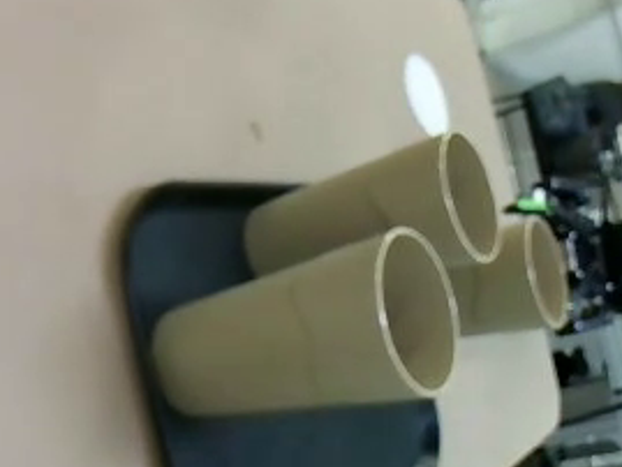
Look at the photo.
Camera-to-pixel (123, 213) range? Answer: 48.8 cm
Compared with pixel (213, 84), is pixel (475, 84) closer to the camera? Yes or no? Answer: no
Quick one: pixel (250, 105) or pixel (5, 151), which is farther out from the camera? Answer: pixel (250, 105)
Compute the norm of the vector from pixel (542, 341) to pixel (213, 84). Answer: 65.5 cm
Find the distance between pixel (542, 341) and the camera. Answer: 107.2 cm
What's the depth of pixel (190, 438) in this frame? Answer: 48.5 cm
